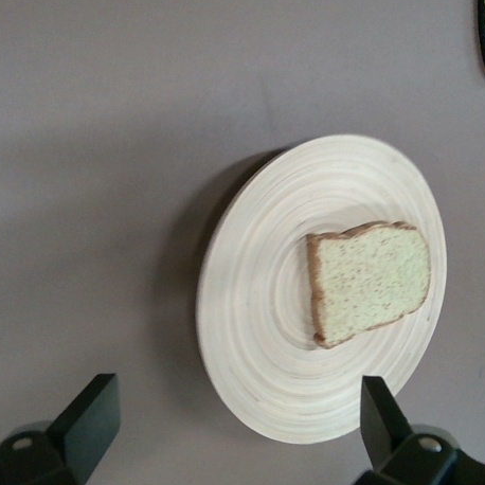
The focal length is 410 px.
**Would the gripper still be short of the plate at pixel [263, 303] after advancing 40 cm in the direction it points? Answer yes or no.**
no

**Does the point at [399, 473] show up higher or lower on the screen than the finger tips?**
lower

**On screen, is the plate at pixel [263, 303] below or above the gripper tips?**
above

